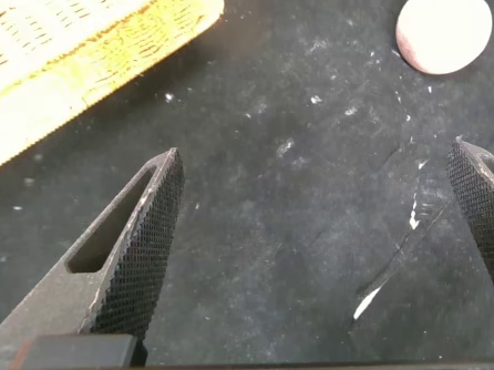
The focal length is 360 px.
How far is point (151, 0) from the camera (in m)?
0.201
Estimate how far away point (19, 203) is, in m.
0.219
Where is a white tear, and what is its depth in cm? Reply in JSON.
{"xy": [363, 305], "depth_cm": 24.5}
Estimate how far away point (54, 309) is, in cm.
6.7
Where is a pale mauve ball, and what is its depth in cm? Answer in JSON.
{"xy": [444, 21], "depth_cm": 27.1}
